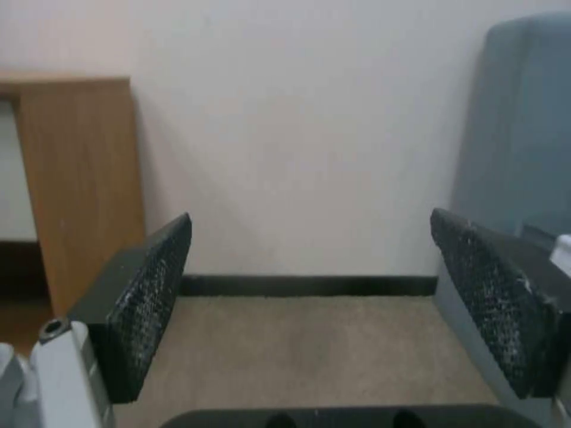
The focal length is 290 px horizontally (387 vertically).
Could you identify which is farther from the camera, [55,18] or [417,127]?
[417,127]

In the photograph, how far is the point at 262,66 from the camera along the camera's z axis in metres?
0.706

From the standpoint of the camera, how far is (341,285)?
2.951 ft

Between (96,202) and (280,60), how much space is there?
0.469 meters

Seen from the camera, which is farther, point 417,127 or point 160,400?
point 417,127

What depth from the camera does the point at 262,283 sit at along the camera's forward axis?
0.865 meters

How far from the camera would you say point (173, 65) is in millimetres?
683

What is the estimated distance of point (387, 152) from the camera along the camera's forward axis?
803 millimetres

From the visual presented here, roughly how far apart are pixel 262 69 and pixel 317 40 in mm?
146

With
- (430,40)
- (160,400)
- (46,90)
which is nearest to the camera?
(46,90)

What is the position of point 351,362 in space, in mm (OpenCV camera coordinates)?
(167, 273, 718)

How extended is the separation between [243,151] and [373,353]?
0.523 meters

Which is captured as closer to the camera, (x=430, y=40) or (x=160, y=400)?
(x=160, y=400)

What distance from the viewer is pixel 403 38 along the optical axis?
2.374 ft

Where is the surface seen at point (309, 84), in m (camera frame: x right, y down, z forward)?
(0.064, -0.254, 0.730)

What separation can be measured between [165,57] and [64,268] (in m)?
0.415

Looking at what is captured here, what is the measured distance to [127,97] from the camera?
66.7 cm

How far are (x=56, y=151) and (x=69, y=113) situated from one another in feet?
0.186

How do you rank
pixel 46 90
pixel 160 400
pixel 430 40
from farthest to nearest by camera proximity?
pixel 430 40 → pixel 160 400 → pixel 46 90

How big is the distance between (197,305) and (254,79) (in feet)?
1.599

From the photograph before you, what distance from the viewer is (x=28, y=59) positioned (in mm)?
645

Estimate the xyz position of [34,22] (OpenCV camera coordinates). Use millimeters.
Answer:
(-550, -325, 627)

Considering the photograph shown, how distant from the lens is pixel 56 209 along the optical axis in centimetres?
43.6
